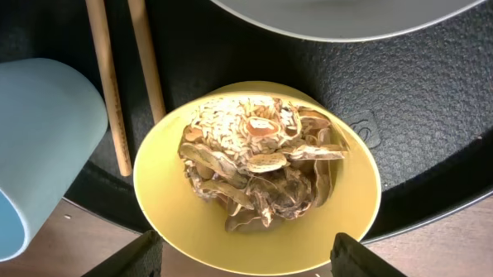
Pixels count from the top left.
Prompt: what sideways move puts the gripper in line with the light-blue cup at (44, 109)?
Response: left 8.9 centimeters

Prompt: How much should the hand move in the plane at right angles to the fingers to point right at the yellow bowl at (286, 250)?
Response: right 2.6 centimeters; down 5.7 centimeters

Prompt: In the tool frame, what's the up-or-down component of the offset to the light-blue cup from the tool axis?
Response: up 3.7 centimeters

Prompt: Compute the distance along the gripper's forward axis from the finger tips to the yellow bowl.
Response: 5.3 centimeters

